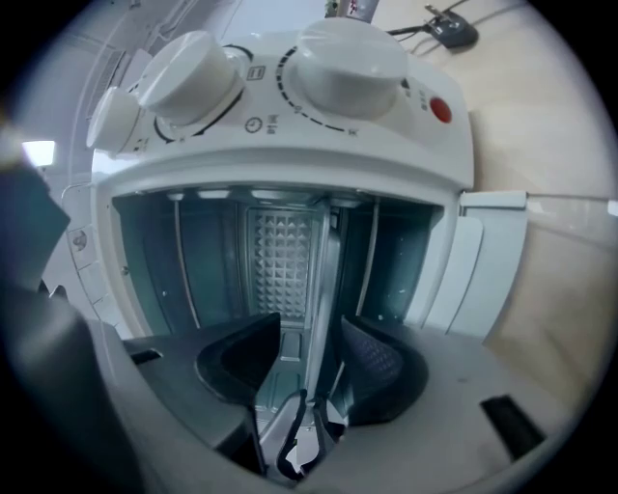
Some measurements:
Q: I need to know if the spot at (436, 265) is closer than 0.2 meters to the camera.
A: yes
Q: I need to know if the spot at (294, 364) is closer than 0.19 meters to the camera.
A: no
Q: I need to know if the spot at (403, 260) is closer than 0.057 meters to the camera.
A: no
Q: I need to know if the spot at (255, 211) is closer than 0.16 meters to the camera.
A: no
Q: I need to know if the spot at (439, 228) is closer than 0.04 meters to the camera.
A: no
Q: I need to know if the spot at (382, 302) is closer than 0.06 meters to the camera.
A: no
